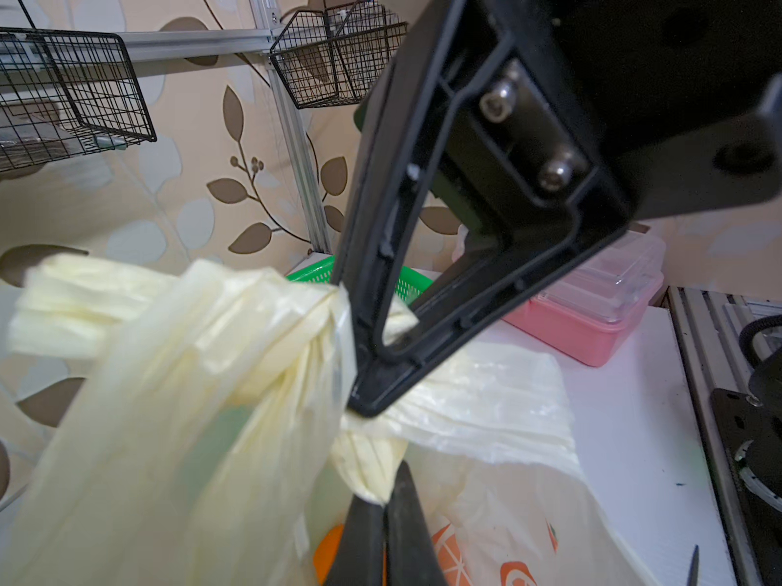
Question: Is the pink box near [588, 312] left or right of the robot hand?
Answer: right

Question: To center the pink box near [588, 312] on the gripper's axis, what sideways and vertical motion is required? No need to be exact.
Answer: 25cm to the right, 11cm down

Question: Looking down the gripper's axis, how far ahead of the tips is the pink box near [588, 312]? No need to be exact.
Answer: 29cm

